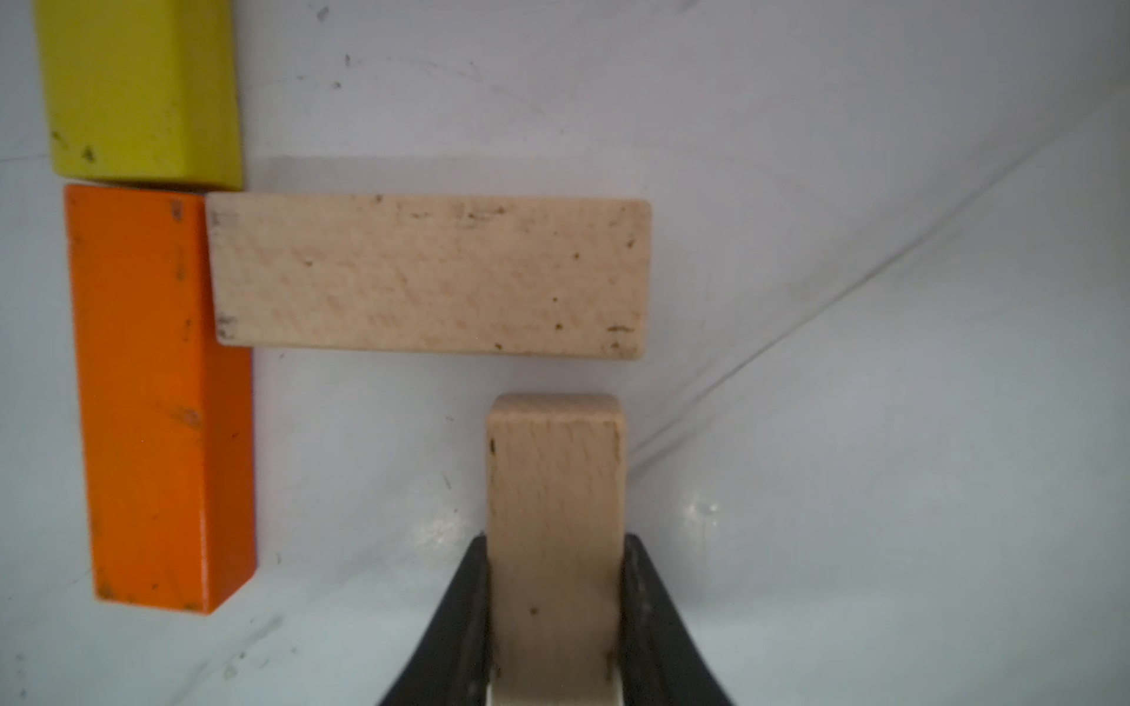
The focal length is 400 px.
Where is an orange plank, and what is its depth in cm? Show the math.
Position in the image: (158, 397)
Edges: (151, 190), (182, 610)
Apparent span = sqrt((182 - 151)^2 + (610 - 190)^2) = 421 px
Physical span ≈ 8.7 cm
Distance from the camera = focal length * physical span / apparent span = 400 * 8.7 / 421 = 8.3 cm
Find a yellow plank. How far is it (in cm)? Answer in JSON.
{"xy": [141, 92], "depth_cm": 7.6}
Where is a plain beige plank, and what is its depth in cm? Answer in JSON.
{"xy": [553, 465], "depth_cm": 7.7}
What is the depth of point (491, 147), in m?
0.087
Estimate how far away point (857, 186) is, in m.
0.083
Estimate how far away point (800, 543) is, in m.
0.095
